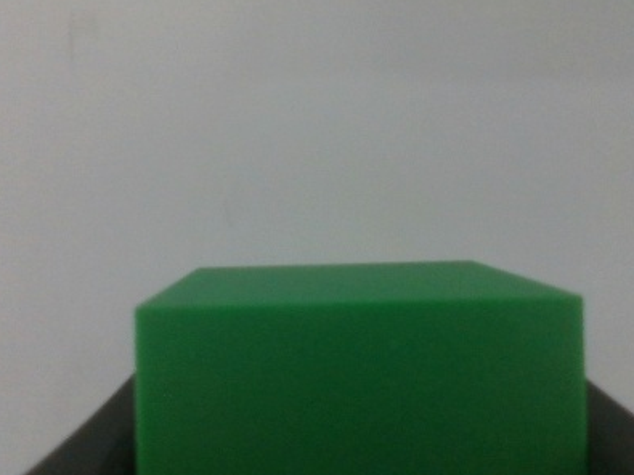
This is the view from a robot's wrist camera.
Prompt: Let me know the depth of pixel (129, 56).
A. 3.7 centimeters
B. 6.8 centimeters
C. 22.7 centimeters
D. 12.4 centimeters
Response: C

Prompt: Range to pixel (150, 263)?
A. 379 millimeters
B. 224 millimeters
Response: B

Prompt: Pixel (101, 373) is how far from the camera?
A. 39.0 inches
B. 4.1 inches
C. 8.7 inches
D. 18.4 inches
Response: C

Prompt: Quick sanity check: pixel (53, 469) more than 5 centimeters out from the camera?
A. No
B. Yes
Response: B

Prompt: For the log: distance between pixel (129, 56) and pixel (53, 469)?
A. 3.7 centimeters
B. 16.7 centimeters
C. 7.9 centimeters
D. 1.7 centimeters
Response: B

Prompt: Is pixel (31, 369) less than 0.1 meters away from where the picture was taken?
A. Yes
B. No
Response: B

